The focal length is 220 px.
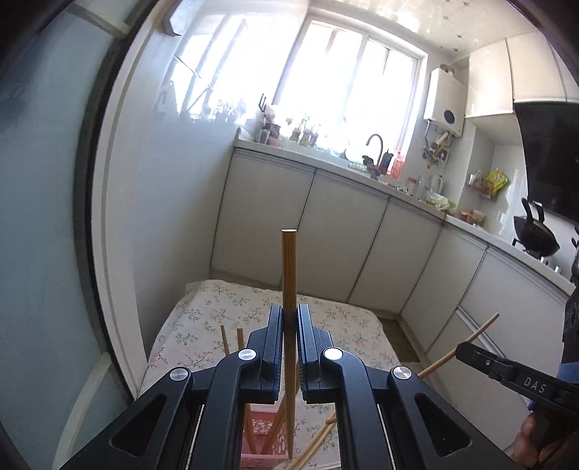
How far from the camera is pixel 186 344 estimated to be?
404mm

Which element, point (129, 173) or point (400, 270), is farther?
point (400, 270)

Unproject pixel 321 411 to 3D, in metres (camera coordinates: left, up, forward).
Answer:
(-0.061, -0.309, 0.356)

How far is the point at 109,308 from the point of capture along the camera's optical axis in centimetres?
18.7

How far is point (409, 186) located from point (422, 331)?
1.053 m

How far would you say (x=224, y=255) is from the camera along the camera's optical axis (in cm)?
114.7

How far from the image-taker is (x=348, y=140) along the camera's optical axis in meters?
1.486

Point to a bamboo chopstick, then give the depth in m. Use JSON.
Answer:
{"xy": [290, 268], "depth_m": 0.111}

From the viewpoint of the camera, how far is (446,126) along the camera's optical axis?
3.883 feet

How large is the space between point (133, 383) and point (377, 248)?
3.797ft

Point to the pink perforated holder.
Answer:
[259,445]

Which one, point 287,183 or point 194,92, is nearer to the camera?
point 194,92

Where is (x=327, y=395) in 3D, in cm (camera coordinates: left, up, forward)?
(-1.3, -4.9, 6.5)

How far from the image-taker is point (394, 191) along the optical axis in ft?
3.286

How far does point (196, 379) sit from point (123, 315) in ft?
0.793

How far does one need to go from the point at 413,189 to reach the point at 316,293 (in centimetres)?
107.9

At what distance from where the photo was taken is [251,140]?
1204 millimetres

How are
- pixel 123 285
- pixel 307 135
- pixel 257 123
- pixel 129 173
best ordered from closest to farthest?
pixel 129 173 < pixel 123 285 < pixel 257 123 < pixel 307 135

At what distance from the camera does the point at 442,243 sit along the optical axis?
105.0 centimetres
